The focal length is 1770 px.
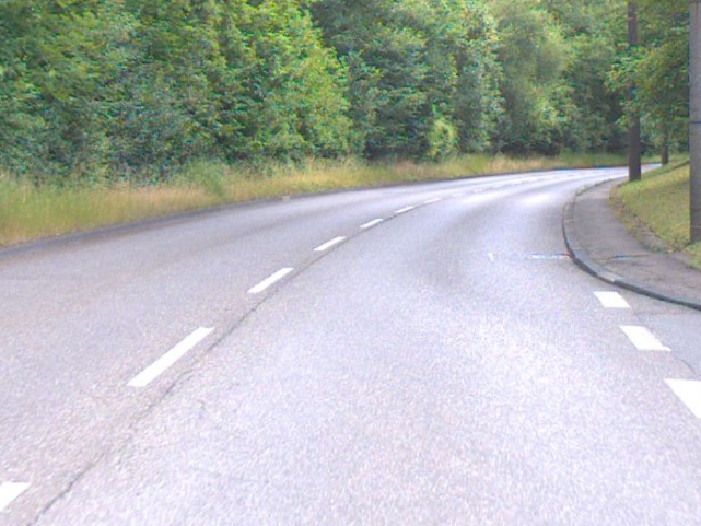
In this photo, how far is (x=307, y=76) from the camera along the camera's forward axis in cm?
5142

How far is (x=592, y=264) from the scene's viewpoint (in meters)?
20.3

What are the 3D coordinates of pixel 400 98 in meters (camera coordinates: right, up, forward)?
(1.77, 5.48, 61.77)

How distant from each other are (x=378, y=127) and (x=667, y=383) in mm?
52907

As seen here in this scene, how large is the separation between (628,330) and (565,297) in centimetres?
262

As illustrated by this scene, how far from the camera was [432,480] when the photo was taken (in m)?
8.04

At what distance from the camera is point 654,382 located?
445 inches

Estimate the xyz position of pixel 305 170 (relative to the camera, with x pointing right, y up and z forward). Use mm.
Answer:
(-1210, 2380, 47681)

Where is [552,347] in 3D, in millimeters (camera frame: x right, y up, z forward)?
(1478, -586, 12934)

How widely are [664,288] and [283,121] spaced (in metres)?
30.8

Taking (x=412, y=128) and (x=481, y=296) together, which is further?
(x=412, y=128)

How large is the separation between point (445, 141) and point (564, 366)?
221 feet

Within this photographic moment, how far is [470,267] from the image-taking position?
67.4ft

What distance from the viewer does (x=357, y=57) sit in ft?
202

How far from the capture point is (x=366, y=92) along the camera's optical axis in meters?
60.8

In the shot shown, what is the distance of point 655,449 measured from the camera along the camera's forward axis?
8800 mm

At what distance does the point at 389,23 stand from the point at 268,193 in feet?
84.3

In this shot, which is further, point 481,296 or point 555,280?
point 555,280

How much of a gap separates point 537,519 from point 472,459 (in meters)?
1.22

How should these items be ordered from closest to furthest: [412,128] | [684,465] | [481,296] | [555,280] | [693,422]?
1. [684,465]
2. [693,422]
3. [481,296]
4. [555,280]
5. [412,128]

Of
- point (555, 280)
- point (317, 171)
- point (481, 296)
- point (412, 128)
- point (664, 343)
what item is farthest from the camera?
point (412, 128)

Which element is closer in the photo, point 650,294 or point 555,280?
point 650,294

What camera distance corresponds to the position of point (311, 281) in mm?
18190
